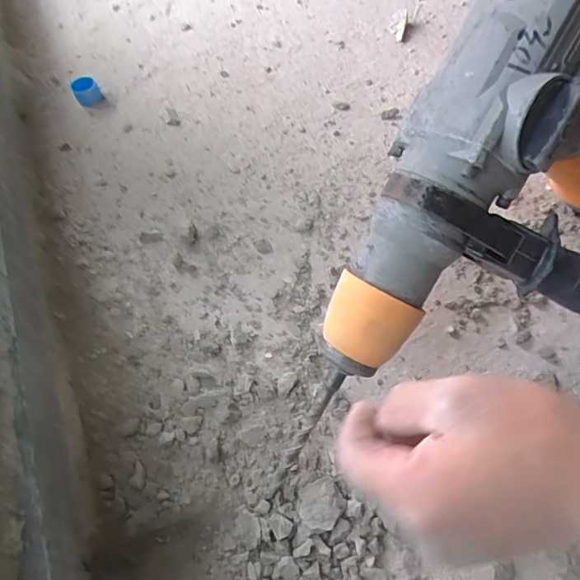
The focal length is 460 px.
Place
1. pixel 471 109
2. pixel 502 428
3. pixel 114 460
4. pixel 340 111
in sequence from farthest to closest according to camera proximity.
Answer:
1. pixel 340 111
2. pixel 114 460
3. pixel 471 109
4. pixel 502 428

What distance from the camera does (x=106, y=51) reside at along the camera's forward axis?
0.58 meters

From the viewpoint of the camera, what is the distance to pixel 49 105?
53.7 centimetres

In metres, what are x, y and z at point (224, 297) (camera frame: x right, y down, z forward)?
(-0.057, 0.006, 0.399)

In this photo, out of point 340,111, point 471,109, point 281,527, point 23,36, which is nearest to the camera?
point 471,109

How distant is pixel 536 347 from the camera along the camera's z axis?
0.36m

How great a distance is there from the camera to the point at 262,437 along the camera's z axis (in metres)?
0.34

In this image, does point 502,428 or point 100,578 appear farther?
point 100,578

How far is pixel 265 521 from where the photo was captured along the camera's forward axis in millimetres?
309

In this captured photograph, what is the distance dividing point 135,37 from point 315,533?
591 millimetres

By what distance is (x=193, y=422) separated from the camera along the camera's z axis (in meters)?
0.35

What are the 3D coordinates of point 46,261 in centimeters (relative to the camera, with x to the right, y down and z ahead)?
(-22.1, -2.6, 41.9)

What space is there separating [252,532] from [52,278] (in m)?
0.28

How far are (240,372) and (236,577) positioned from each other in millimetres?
139

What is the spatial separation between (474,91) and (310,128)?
10.08 inches

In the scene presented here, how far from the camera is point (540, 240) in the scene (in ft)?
0.89

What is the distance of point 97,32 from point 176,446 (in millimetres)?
543

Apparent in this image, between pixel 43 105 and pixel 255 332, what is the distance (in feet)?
1.28

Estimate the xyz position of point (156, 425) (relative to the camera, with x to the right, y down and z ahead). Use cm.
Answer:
(-10.0, 10.2, 34.6)

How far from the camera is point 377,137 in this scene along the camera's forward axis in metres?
0.47

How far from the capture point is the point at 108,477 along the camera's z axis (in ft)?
1.08

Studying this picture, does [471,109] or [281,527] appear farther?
[281,527]

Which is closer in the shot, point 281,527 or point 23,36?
point 281,527
